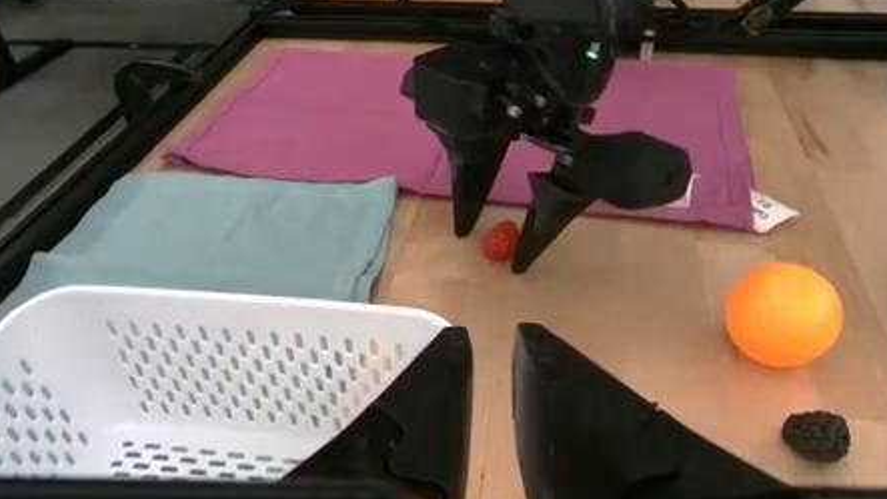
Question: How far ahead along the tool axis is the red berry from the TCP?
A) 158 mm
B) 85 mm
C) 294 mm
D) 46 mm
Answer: C) 294 mm

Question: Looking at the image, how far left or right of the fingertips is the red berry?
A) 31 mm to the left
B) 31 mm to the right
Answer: B) 31 mm to the right

